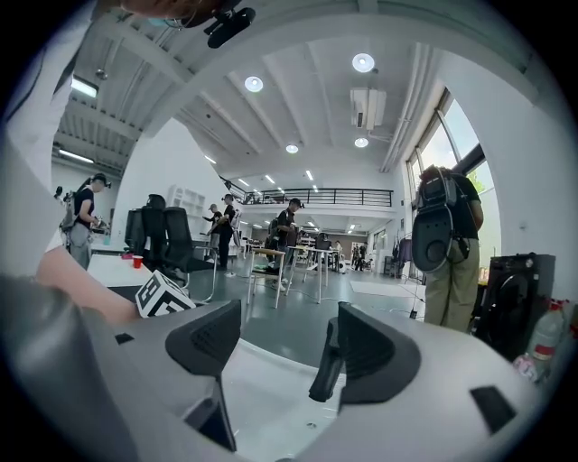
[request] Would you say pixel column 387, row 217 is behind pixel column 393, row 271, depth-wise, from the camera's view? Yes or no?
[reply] yes
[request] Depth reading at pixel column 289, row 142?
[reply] 6.09 m
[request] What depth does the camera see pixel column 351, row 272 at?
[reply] 4.74 m
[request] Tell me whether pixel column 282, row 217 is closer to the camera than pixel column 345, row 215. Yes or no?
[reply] yes
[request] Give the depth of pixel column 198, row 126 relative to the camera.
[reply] 4.52 m
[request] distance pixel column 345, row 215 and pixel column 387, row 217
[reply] 1.91 m
